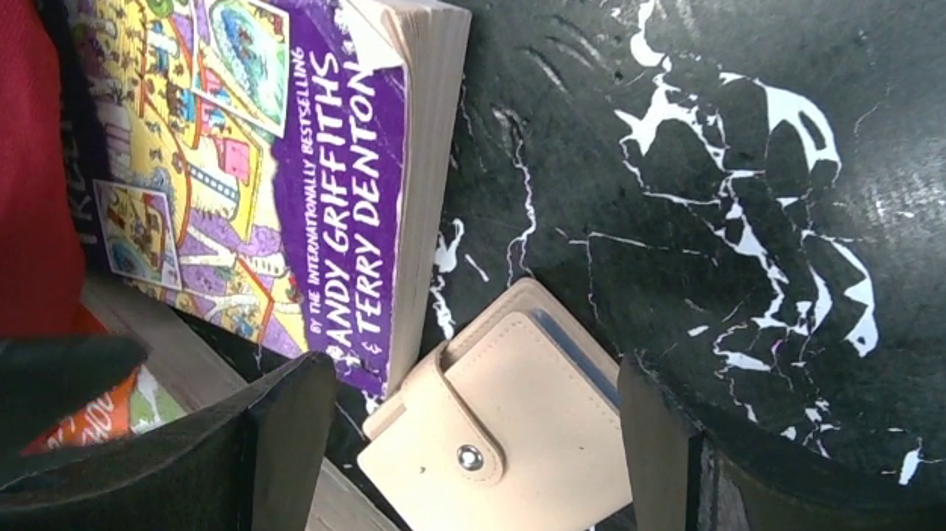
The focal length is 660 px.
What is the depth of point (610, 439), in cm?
20.2
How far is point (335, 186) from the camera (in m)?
0.203
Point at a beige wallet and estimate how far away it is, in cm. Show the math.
Location: (494, 460)
Endpoints: (435, 351), (582, 530)
Apparent size = √((582 - 435)² + (530 - 351)²) = 232 px
Physical size ≈ 7.9 cm
Depth = focal length · physical size / apparent size = 660 · 7.9 / 232 = 22.5 cm
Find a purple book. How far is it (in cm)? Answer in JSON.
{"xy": [248, 165], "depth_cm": 21.4}
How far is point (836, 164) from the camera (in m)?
0.170
